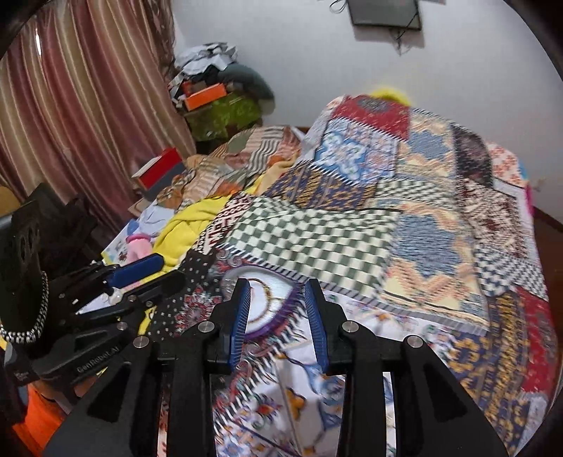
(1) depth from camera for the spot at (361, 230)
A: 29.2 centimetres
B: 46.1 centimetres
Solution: A
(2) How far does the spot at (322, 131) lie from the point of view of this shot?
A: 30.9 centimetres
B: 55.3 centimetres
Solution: B
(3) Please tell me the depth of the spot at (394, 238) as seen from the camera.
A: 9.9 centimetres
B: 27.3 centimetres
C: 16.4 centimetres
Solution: B
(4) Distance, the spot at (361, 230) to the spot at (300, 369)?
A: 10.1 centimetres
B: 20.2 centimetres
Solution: B
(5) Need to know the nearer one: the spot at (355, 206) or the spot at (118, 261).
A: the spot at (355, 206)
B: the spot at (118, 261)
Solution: A
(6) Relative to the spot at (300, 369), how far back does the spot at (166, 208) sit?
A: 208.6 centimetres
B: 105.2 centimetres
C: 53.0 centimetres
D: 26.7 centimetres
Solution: C
